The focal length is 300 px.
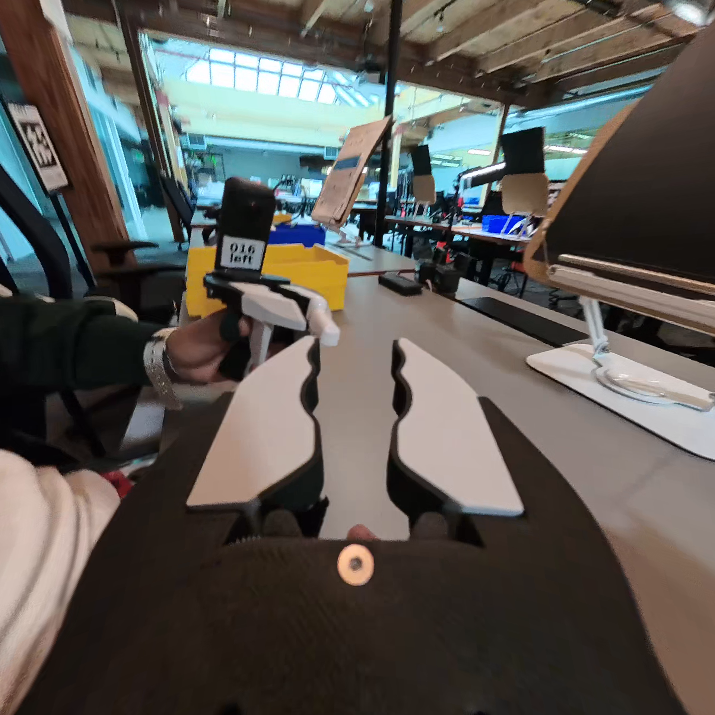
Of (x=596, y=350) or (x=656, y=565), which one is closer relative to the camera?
(x=656, y=565)

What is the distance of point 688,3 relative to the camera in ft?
8.589

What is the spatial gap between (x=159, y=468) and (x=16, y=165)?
6821 millimetres

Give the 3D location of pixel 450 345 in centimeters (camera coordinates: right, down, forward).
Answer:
(15.6, -2.1, 50.2)

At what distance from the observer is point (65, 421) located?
1275mm

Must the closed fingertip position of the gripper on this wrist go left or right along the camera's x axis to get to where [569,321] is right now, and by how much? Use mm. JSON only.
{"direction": "right", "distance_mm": 440}

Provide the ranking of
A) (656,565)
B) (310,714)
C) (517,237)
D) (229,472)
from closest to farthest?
(310,714), (229,472), (656,565), (517,237)

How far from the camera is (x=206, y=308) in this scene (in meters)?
0.504

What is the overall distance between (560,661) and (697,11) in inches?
200.36

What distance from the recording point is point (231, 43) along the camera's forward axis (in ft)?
14.540

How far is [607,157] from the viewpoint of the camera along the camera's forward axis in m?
0.365

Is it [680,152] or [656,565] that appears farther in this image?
[680,152]

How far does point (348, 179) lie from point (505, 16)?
542.9cm

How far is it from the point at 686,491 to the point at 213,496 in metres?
0.386

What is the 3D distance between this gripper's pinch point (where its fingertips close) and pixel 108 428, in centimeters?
149.3

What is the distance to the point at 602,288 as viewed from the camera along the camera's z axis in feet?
1.087

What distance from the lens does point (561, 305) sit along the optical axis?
3.042m

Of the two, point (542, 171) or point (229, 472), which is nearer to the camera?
point (229, 472)

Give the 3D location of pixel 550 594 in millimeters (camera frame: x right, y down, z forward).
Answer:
(31, 38, 47)

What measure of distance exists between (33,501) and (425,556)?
0.296 meters

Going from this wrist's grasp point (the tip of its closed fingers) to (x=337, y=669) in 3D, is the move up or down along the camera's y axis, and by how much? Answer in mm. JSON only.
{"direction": "down", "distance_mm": 49}

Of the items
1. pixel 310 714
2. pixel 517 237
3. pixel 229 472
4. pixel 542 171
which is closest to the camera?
pixel 310 714

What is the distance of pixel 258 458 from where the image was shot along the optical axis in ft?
0.239

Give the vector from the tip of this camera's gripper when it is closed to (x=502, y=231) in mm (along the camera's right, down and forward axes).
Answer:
(997, -859, 1909)

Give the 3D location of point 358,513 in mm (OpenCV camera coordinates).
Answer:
(1, 121, 233)

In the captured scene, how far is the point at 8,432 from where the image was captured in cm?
32.0

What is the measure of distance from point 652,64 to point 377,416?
321.27 inches
